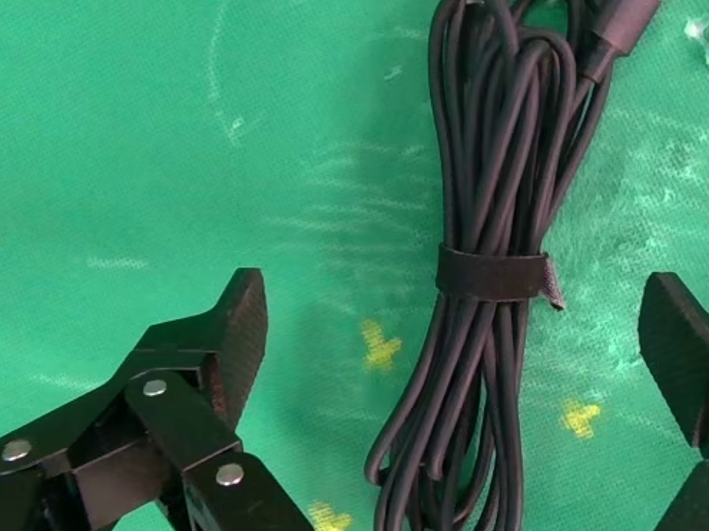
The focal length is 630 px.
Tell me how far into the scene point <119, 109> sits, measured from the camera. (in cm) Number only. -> 17.9
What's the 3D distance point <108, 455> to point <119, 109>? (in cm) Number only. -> 10.8
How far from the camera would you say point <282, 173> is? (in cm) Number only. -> 17.5
